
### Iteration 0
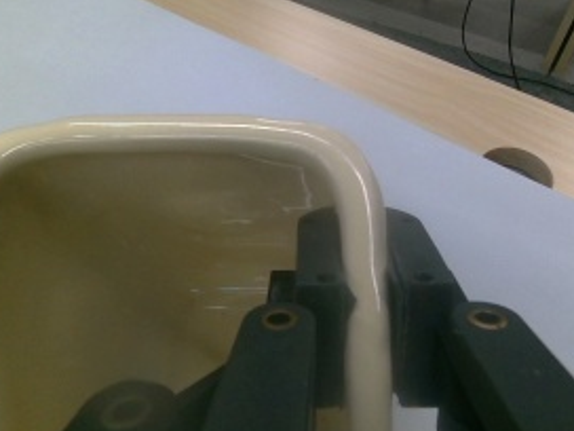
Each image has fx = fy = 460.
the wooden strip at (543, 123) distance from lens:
32.9 cm

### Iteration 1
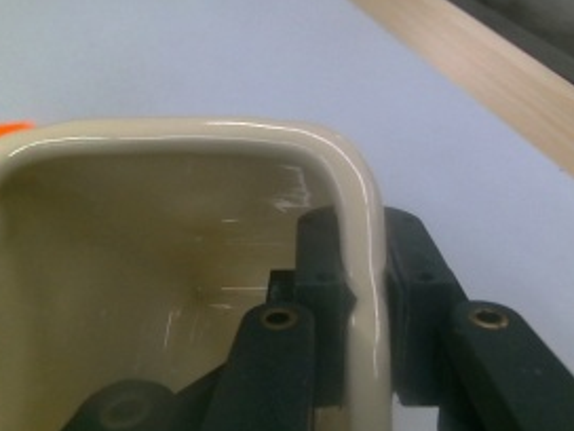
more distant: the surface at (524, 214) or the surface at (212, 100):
The surface at (212, 100)
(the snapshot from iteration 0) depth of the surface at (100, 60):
36.2 cm

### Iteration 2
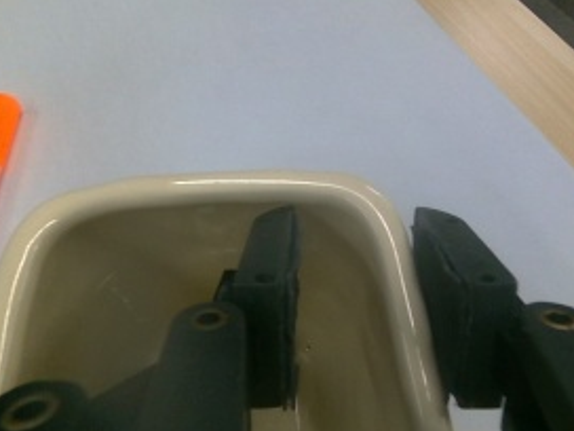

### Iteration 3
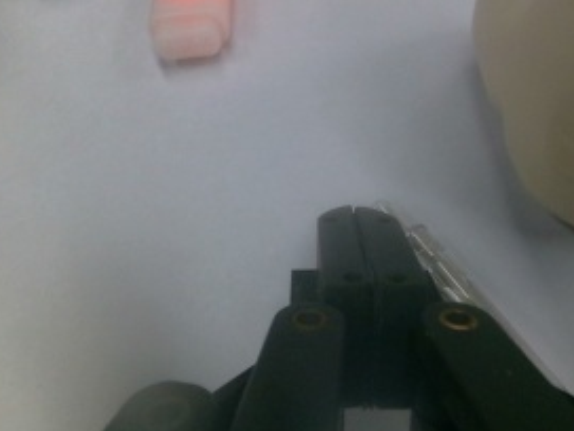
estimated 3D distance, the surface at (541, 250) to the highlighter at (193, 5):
12.3 cm
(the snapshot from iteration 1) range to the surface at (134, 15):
35.3 cm

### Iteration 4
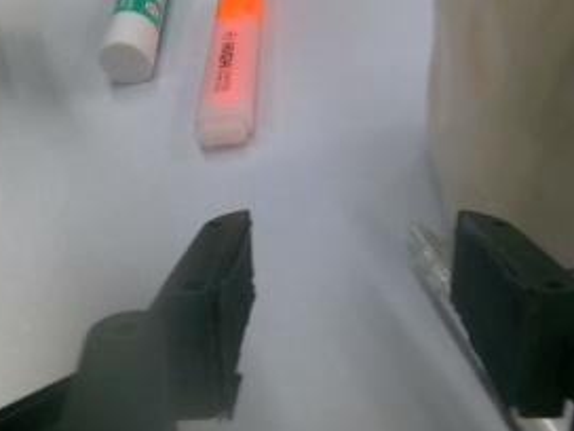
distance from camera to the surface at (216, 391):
7.6 cm
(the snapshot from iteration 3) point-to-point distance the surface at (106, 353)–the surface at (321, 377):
7.4 cm
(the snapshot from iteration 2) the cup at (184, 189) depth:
9.8 cm
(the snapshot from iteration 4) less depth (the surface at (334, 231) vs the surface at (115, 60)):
The surface at (334, 231)
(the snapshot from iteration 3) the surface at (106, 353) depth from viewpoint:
11.3 cm
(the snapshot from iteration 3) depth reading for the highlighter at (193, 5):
14.5 cm
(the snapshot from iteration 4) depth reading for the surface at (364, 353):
14.4 cm
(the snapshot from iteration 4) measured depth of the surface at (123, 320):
7.0 cm
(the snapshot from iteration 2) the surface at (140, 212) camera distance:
9.9 cm
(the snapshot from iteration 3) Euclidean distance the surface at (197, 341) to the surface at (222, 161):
5.1 cm
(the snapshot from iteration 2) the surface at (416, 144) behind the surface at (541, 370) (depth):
18.2 cm
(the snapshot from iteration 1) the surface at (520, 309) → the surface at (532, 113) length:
17.3 cm
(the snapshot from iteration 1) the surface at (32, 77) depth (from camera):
31.5 cm
